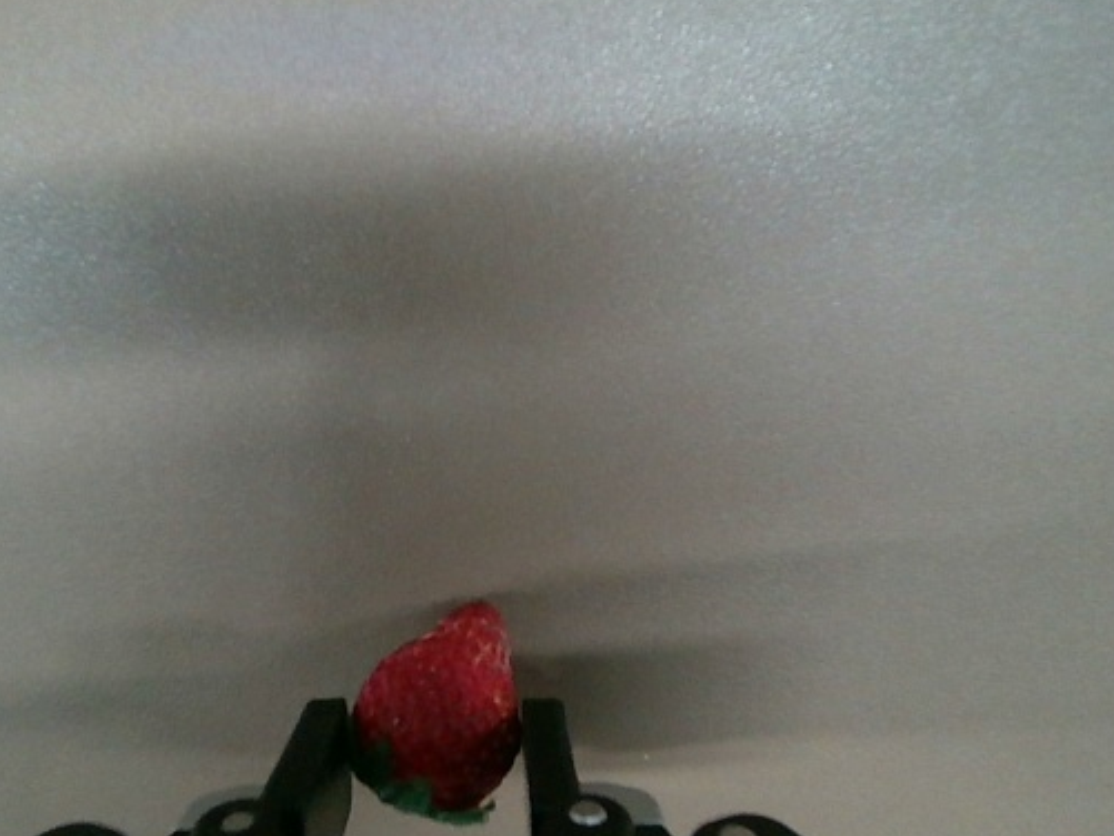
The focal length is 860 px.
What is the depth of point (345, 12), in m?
0.13
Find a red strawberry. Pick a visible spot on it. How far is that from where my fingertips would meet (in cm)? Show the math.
Where the fingertips would meet: at (433, 748), depth ≈ 16.4 cm
Red strawberry: at (436, 708), depth ≈ 14.4 cm
Forward = object depth - fingertip depth = 14.4 - 16.4 = -2.0 cm
Right of the fingertips ≈ 0.2 cm
Down from the fingertips ≈ -1.4 cm
Distance = √(forward² + right² + down²) = √((-2.0)² + 0.2² + (-1.4)²) = 2.4 cm
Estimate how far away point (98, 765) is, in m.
0.17
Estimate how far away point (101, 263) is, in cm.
14.4
